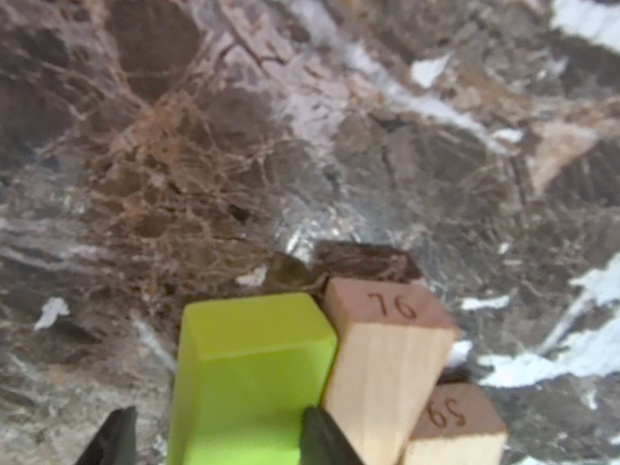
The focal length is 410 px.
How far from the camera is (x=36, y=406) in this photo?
97 mm

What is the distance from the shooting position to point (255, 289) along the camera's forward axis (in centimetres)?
9.6

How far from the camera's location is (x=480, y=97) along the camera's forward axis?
87 millimetres

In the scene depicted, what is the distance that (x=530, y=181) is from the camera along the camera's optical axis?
0.100 metres

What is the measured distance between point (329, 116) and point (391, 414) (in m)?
0.065

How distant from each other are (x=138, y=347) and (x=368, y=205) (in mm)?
63

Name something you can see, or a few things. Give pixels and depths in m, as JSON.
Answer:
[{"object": "small bright green wooden block", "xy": [240, 418], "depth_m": 0.089}, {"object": "plain tan wooden block", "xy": [381, 383], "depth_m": 0.098}]

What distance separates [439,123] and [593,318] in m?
0.072

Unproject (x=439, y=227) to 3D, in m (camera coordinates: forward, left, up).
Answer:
(0.100, -0.027, 0.002)

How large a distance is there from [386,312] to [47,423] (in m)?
0.091

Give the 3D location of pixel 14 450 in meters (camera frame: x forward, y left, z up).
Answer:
(0.102, 0.081, -0.057)

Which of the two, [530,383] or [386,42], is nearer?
[386,42]

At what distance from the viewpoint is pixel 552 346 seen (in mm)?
128

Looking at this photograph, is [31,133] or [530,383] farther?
[530,383]

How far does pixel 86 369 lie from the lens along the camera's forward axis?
9.5cm

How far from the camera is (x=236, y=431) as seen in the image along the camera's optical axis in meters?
0.090

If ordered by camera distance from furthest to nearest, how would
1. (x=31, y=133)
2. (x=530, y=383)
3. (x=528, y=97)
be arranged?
(x=530, y=383), (x=528, y=97), (x=31, y=133)

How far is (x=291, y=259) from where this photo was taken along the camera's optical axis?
3.72 inches
